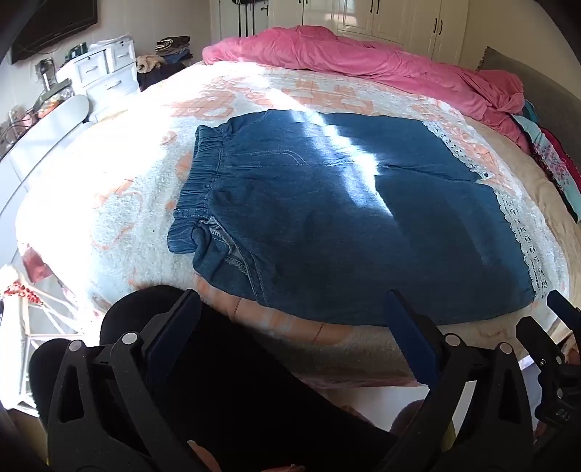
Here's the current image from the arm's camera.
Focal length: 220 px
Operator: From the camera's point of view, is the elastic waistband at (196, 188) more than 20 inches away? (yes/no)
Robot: No
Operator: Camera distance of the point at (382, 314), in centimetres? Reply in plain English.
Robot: The point at (382, 314) lies at roughly 16.4 centimetres from the camera.
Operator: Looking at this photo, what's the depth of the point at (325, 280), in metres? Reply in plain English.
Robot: The point at (325, 280) sits 0.175 metres from the camera.
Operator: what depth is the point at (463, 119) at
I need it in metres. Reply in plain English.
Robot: The z-distance from the camera to the point at (463, 119) is 0.542 metres.
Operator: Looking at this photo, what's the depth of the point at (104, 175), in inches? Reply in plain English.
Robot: From where the picture was taken, the point at (104, 175) is about 10.1 inches away.
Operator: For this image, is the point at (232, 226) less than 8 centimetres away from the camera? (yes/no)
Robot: No
